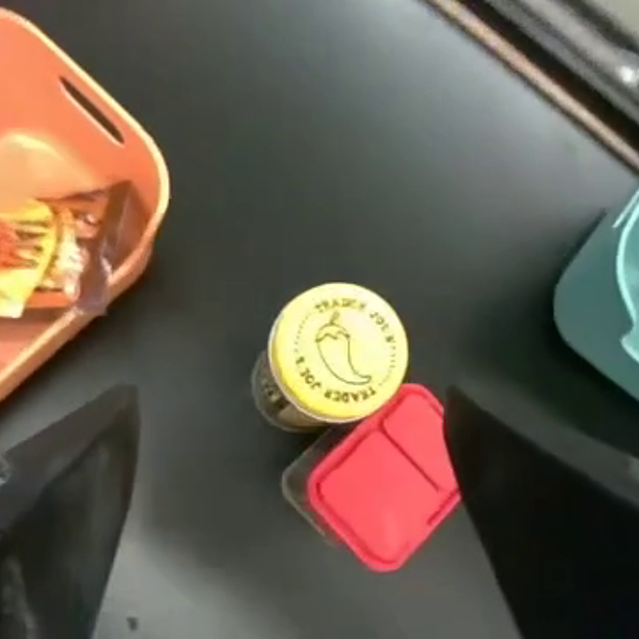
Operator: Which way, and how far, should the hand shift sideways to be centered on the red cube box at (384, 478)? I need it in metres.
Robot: right: 0.039 metres
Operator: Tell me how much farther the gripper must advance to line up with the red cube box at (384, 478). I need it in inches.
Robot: approximately 3.5 inches
